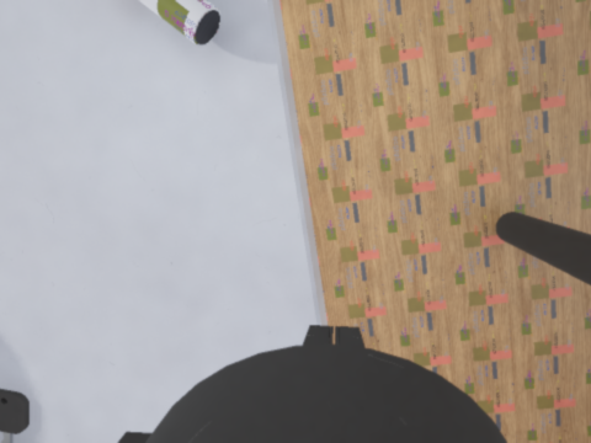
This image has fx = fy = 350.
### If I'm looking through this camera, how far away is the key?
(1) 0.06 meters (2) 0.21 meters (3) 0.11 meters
(2) 0.21 meters

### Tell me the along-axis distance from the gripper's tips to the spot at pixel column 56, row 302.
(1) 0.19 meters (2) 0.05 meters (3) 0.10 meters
(2) 0.05 meters

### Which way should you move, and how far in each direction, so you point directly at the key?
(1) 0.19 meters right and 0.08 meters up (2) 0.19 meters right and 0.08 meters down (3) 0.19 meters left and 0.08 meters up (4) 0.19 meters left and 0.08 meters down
(4) 0.19 meters left and 0.08 meters down

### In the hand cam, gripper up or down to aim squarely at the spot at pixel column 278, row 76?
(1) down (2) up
(2) up

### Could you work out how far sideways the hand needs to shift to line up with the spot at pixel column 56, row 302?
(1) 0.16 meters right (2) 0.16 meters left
(2) 0.16 meters left

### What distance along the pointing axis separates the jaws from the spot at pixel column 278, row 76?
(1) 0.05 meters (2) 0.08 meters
(1) 0.05 meters

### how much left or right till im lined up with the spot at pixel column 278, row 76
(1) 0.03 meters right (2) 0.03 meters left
(2) 0.03 meters left

